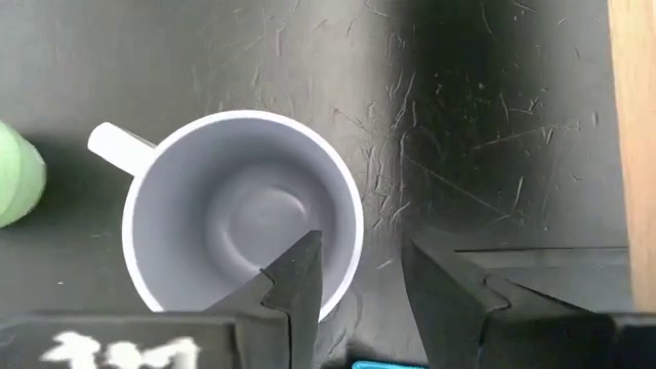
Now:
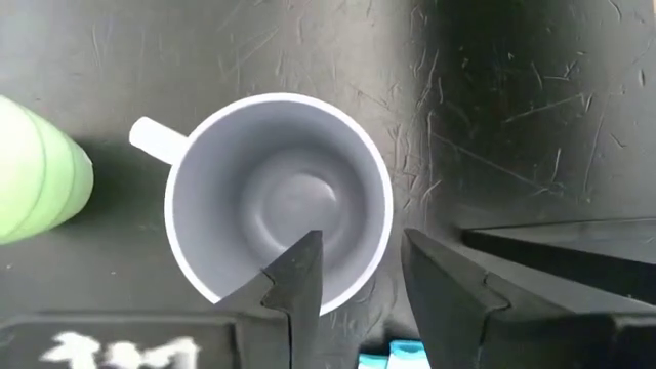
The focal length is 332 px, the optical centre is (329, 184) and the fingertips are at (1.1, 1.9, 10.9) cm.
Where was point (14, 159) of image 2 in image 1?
out of view
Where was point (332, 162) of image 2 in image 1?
[303, 179]
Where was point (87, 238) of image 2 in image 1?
[30, 244]
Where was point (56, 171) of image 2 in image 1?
[2, 172]
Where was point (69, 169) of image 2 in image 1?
[16, 170]
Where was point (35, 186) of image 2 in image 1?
out of view
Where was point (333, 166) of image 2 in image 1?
[304, 183]
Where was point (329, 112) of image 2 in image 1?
[302, 133]
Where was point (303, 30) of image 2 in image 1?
[283, 43]
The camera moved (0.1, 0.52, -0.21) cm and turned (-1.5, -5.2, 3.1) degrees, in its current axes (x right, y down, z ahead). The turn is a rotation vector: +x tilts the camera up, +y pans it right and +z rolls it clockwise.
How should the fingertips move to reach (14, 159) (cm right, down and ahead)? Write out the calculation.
Same point in image 1: out of view, so can't triangulate
Depth ~ 15.1 cm
Right of the camera ~ -14.5 cm
Down from the camera ~ -1.2 cm
Offset = (right, down, depth) - fingertips = (-14.5, -1.2, 15.1) - (1.1, 1.9, 10.9) = (-15.6, -3.1, 4.2) cm
Would closing now pinch that exact spot? no
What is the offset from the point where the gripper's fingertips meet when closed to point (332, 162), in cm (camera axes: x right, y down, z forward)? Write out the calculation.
Same point in image 1: (303, 179)
Lens distortion: small
Corrected for the turn = (303, 179) rotated by (1.5, 5.2, -3.1) degrees = (333, 171)
Disparity in y = 171 - 162 = 9 px, too small to triangulate
Depth ~ 19.6 cm
Right of the camera = (x - centre x) * depth / focal length = (332 - 329) * 19.6 / 332 = 0.2 cm
Down from the camera = (y - centre y) * depth / focal length = (162 - 184) * 19.6 / 332 = -1.3 cm
Offset = (right, down, depth) - fingertips = (0.2, -1.3, 19.6) - (1.1, 1.9, 10.9) = (-0.9, -3.2, 8.7) cm
Would closing now pinch that exact spot? no
